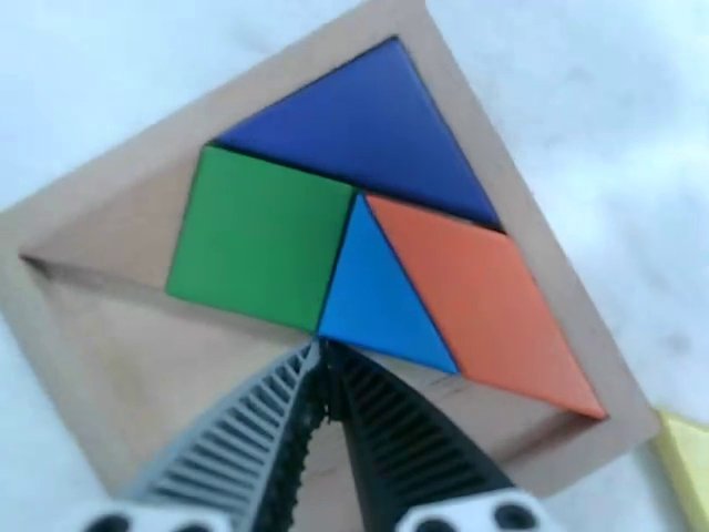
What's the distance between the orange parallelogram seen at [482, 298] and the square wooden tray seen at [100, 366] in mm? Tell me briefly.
Looks like 95mm.
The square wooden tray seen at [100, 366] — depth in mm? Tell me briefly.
Maybe 124mm.
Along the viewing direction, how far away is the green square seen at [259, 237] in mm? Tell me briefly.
120mm from the camera.
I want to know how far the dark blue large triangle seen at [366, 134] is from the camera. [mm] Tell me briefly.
Roughly 121mm from the viewpoint.
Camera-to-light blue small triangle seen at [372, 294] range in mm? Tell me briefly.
That's 120mm.
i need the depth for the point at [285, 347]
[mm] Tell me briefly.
Close to 125mm.
